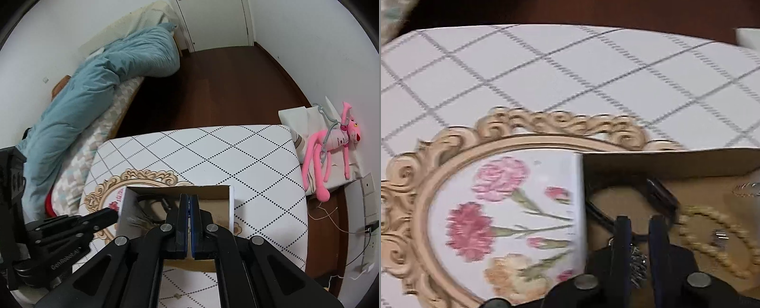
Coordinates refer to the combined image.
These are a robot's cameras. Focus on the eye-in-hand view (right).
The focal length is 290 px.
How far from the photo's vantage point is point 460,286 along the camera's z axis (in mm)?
216

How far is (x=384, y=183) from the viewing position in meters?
0.241

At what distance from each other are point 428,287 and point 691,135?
0.928 ft

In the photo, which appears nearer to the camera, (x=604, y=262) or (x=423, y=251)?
(x=604, y=262)

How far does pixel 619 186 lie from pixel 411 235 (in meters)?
0.194

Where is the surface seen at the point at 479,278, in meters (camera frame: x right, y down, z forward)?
(-0.080, 0.101, 0.219)

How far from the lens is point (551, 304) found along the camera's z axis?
0.073 meters

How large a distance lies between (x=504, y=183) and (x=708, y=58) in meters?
0.258

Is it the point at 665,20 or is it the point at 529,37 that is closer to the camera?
the point at 529,37

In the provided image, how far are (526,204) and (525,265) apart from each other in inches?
1.97

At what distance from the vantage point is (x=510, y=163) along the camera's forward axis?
9.91 inches

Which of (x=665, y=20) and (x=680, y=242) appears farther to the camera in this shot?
(x=665, y=20)

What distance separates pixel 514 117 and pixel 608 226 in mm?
129

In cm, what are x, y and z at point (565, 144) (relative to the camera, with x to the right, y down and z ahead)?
(-0.5, -0.8, 25.8)

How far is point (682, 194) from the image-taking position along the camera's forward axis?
241mm

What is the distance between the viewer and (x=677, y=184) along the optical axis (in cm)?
24.4

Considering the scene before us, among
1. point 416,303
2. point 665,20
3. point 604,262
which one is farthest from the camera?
point 665,20

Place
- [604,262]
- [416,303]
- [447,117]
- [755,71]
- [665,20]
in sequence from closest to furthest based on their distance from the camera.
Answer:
[604,262] < [416,303] < [447,117] < [755,71] < [665,20]

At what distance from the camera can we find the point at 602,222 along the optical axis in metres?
0.228

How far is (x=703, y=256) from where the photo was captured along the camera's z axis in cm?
22.4

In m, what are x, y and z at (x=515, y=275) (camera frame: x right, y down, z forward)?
(-0.048, 0.097, 0.221)

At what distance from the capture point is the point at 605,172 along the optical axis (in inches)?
8.65

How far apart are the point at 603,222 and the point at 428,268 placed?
0.160 meters
